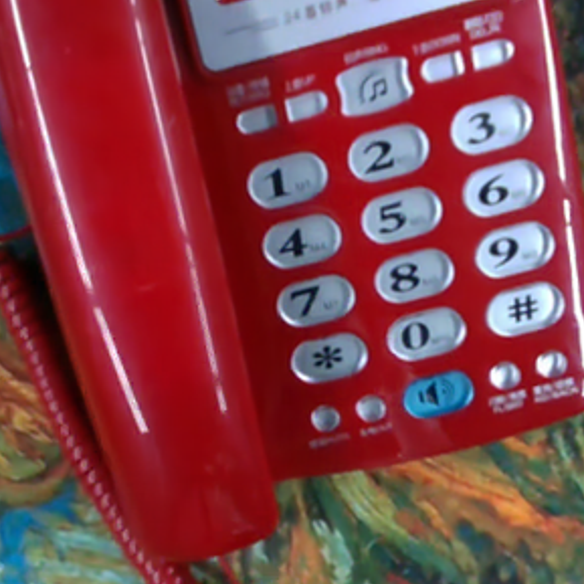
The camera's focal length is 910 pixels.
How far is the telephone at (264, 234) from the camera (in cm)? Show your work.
Real size ≈ 15.9 cm
Edges: (51, 288), (574, 157)
Size in pixels = √((574 − 51)² + (288 − 157)²) = 539 px
Distance from the camera = focal length × real size ÷ size in pixels = 910 × 15.9 ÷ 539 = 26.8 cm
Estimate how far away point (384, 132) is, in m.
0.266
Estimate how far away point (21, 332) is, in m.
0.308
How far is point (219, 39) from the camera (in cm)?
26.2
